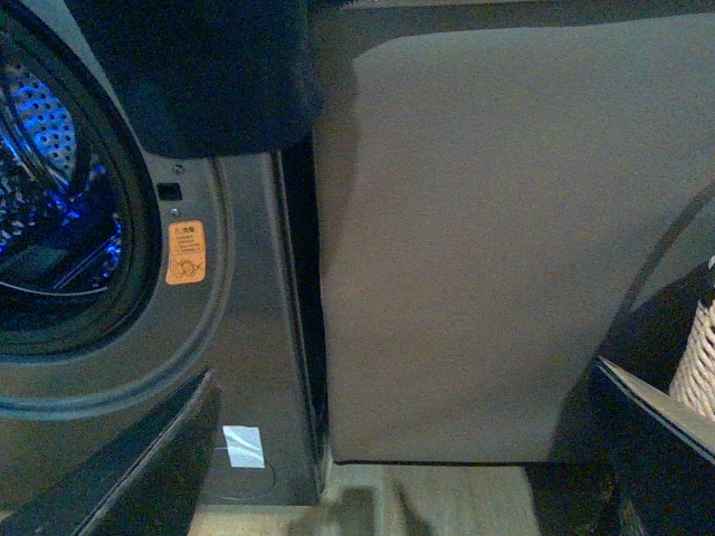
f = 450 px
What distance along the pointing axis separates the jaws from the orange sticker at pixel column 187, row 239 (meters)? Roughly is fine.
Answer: 0.28 m
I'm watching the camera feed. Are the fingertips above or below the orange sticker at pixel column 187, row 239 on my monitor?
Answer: below
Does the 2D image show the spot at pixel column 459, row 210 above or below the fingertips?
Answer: above
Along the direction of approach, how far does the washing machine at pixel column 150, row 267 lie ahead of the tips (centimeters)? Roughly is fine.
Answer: 29 cm
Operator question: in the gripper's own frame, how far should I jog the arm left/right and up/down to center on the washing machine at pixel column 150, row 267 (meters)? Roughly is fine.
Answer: 0.20 m to the left; 0.13 m down
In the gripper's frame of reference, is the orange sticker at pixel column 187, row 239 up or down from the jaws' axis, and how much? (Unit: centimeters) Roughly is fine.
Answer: 10 cm down
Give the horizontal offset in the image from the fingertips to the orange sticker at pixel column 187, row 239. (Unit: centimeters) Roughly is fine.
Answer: 16 cm to the left
